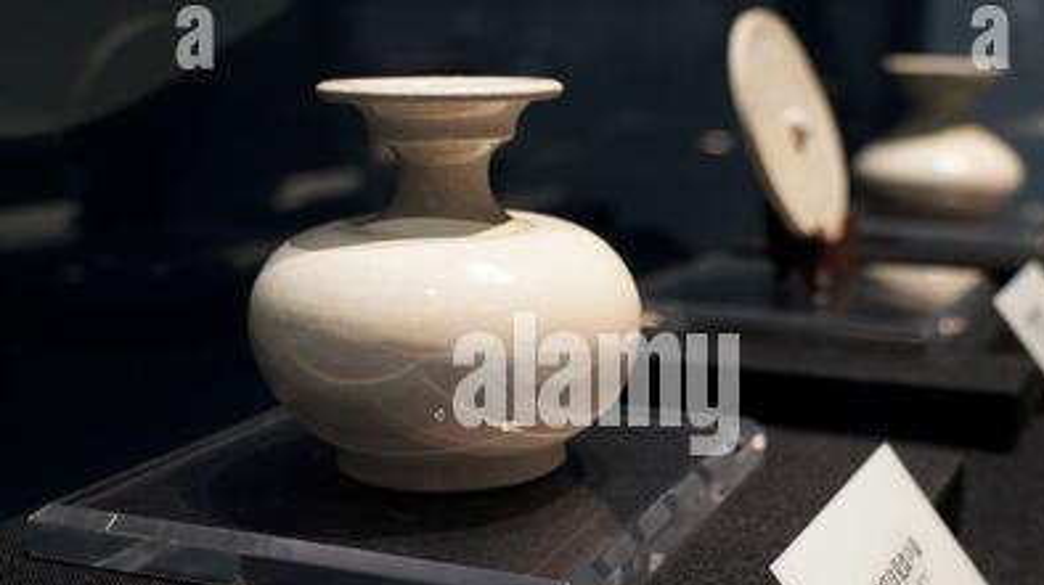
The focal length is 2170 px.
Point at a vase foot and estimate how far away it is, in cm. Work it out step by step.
Location: (451, 469)
Opposite edges: (343, 472), (565, 459)
Apparent span = √((565 - 343)² + (472 - 459)²) = 222 px
Real span ≈ 9.6 cm
Depth = focal length × real span / apparent span = 2170 × 9.6 / 222 = 93.8 cm
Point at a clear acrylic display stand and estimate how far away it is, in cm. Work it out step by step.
Location: (401, 538)
Opposite edges: (30, 528), (692, 528)
Apparent span = 692 - 30 = 662 px
Real span ≈ 27.7 cm
Depth = focal length × real span / apparent span = 2170 × 27.7 / 662 = 90.8 cm
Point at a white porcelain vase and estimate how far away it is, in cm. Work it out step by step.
Location: (430, 295)
Opposite edges: (393, 485), (478, 78)
Apparent span = √((478 - 393)² + (485 - 78)²) = 416 px
Real span ≈ 17.0 cm
Depth = focal length × real span / apparent span = 2170 × 17.0 / 416 = 88.7 cm
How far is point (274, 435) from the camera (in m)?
1.024
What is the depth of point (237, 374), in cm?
111.0
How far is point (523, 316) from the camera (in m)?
0.875
